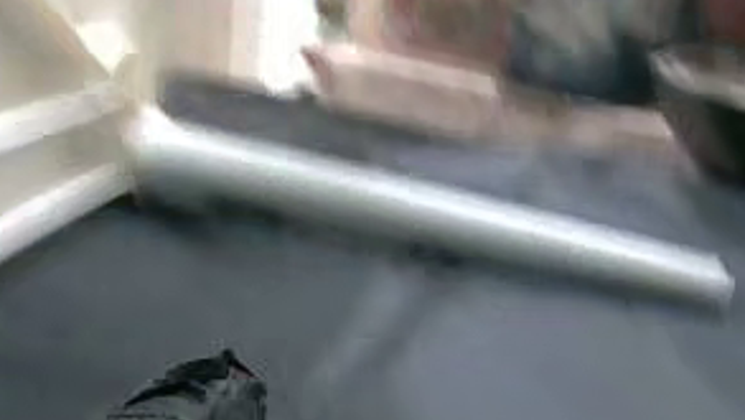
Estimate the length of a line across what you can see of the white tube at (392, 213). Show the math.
Physical size ≈ 36.8 cm
Edges: (131, 146), (727, 300)
Apparent size = √((727 − 131)² + (300 − 146)²) = 616 px
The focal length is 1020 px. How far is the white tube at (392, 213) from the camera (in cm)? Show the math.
Depth = focal length × physical size ÷ apparent size = 1020 × 36.8 ÷ 616 = 60.9 cm
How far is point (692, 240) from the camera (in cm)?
71.9
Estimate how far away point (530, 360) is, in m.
0.500
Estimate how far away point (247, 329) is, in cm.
47.6
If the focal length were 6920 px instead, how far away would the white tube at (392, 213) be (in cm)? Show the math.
Depth = focal length × physical size ÷ apparent size = 6920 × 36.8 ÷ 616 = 413.4 cm
